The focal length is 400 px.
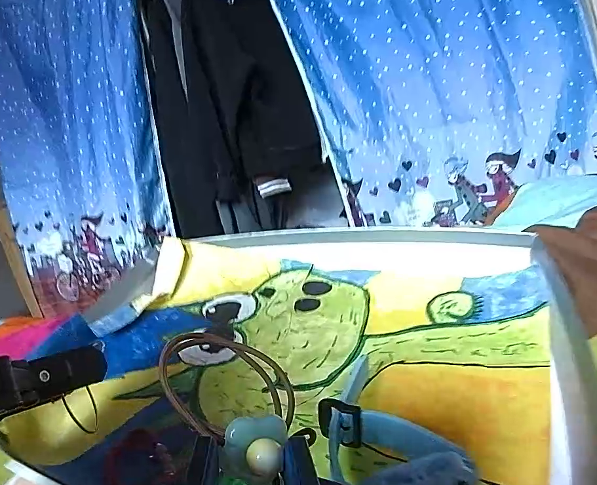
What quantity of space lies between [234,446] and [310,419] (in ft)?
0.343

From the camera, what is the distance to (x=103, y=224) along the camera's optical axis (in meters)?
1.039

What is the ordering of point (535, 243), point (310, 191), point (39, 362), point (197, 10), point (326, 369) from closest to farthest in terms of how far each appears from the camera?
point (39, 362)
point (326, 369)
point (535, 243)
point (197, 10)
point (310, 191)

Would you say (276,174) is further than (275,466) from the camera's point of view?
Yes

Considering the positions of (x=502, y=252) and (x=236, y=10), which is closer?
(x=502, y=252)

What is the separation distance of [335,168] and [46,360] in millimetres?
790

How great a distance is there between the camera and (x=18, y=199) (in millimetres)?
1057

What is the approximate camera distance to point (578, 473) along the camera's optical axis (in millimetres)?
128

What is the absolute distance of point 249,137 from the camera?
37.07 inches

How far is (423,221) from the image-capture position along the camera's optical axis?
2.834ft

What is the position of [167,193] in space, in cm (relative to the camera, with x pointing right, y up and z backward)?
(-32.4, 13.3, -98.2)

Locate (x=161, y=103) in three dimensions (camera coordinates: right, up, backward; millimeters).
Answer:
(-314, 352, -904)

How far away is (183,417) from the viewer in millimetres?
218

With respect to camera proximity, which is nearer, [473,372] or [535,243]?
[473,372]

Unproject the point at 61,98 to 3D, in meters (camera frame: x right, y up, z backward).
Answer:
(-0.627, 0.446, -0.942)

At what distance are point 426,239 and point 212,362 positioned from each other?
18.6 cm

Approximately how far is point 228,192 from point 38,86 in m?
0.677

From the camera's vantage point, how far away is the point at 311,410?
20.8cm

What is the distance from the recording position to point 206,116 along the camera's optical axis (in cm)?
89.6

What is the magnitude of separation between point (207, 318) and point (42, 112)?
41.77 inches

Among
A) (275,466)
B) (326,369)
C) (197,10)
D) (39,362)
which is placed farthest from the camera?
(197,10)

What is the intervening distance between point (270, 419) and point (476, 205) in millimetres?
800

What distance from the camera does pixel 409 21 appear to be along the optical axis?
746 mm
